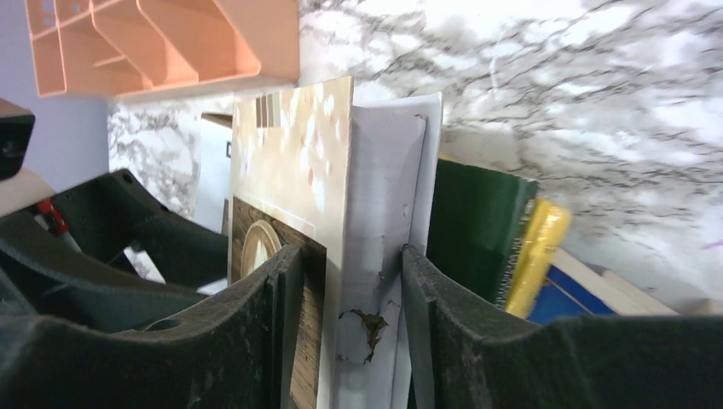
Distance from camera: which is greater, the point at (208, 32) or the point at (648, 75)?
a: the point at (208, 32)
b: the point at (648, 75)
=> a: the point at (208, 32)
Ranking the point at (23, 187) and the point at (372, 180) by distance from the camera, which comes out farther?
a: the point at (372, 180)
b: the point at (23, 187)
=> b: the point at (23, 187)
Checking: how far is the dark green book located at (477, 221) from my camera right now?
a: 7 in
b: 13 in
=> a: 7 in
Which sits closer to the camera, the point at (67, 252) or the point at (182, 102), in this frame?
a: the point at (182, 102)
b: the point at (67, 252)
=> b: the point at (67, 252)
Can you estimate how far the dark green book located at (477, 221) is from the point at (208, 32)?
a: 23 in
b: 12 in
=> b: 12 in
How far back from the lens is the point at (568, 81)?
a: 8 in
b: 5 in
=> a: 8 in
